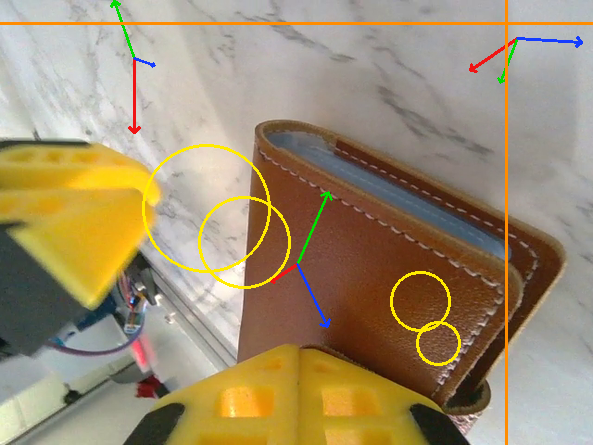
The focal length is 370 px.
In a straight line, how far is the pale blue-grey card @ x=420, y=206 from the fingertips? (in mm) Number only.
50

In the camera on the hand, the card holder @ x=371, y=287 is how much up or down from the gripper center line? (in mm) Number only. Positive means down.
-27

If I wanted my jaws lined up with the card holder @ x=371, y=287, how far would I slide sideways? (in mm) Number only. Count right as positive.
+16

